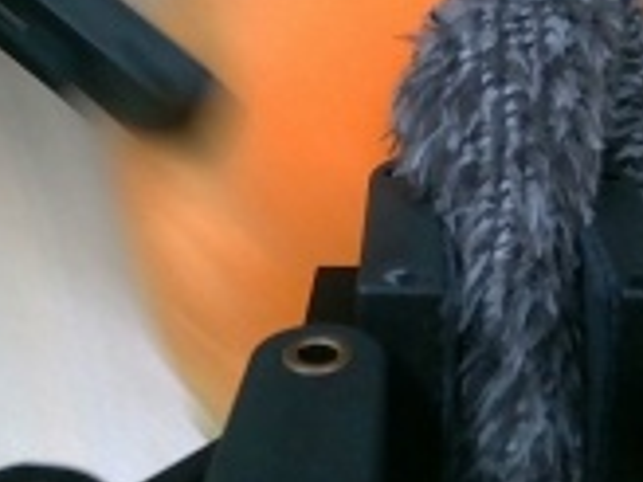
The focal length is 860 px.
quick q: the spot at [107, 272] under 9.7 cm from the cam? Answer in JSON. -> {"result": false}
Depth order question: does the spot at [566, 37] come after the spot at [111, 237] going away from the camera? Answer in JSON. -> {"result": false}
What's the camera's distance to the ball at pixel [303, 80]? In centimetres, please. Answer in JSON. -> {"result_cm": 10}
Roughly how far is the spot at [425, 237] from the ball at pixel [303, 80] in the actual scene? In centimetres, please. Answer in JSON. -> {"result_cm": 3}
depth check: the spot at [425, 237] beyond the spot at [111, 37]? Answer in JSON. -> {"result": false}
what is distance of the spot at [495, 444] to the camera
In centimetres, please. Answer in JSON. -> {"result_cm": 8}
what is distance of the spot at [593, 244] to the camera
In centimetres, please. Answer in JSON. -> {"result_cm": 8}
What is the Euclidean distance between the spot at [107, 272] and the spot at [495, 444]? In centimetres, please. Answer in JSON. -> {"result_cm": 17}
